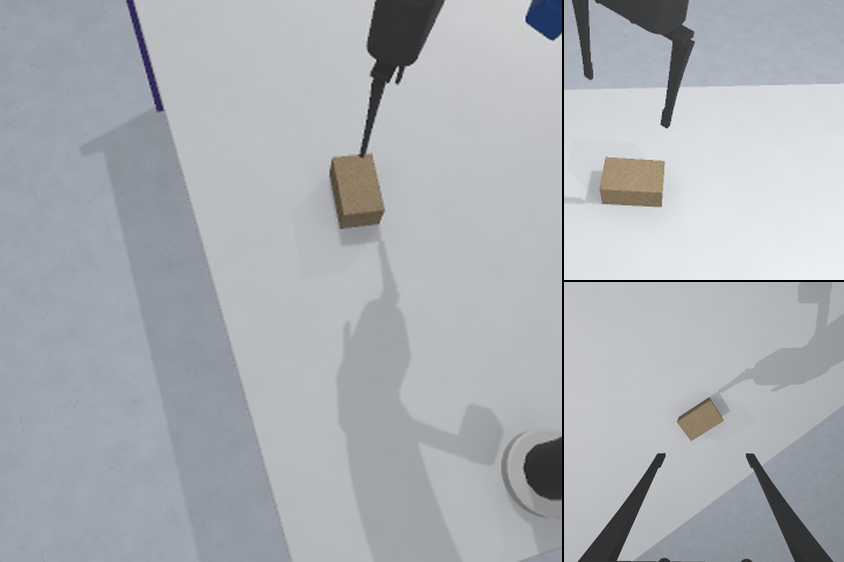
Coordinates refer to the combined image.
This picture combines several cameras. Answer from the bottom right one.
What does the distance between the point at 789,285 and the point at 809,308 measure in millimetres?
55

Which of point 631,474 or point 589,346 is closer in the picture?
point 589,346

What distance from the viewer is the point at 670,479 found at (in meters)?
0.39

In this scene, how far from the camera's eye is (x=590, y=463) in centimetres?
36.9

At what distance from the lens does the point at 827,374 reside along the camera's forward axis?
1.087 ft

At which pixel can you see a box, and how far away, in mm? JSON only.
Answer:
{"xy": [700, 419], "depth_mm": 307}

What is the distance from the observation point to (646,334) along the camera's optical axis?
296 mm

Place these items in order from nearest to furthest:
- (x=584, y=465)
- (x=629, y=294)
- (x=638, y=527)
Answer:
(x=629, y=294), (x=584, y=465), (x=638, y=527)

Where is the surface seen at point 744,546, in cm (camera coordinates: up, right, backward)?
(-111.7, 36.0, -142.2)

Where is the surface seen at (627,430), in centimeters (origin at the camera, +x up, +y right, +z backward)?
(-1.9, -16.9, -35.0)

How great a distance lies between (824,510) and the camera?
1.33 meters

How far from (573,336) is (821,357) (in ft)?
1.57

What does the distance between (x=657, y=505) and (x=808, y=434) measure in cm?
111.9

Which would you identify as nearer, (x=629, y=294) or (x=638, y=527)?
(x=629, y=294)

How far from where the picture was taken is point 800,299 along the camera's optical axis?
289 millimetres

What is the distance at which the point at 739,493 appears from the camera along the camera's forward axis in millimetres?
1246

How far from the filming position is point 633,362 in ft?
1.01

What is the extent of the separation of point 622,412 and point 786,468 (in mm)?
1226
